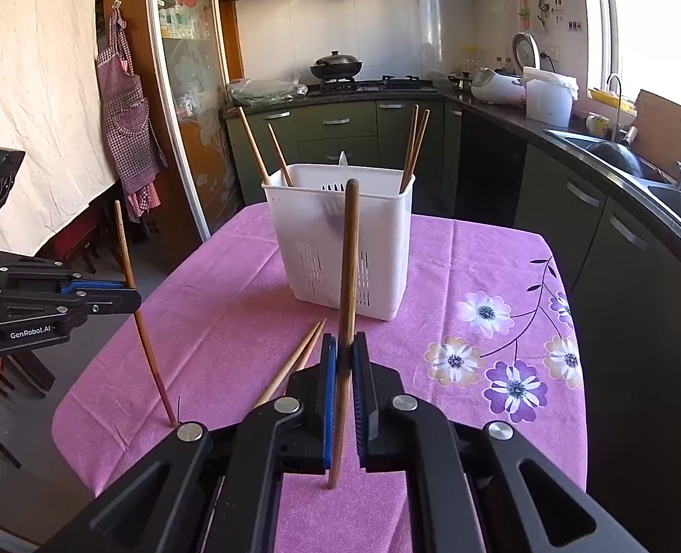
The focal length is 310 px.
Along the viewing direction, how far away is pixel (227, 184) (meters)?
1.702

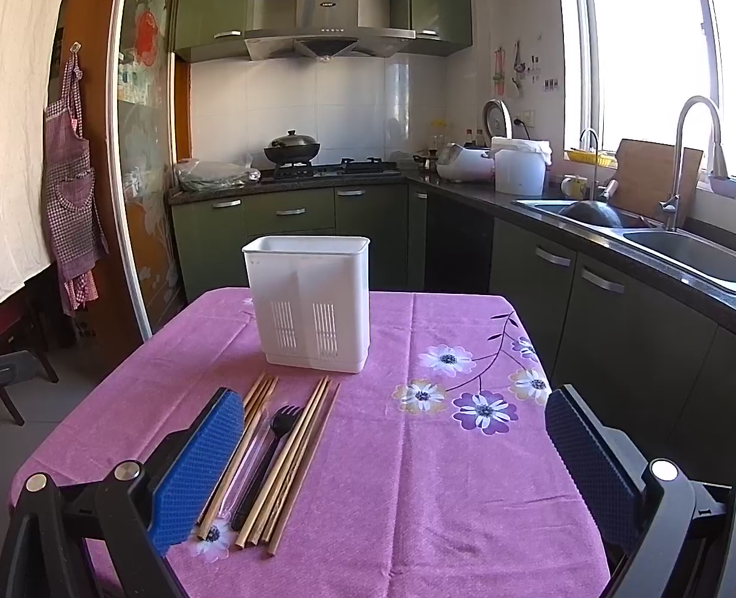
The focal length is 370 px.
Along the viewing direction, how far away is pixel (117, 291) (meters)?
1.277

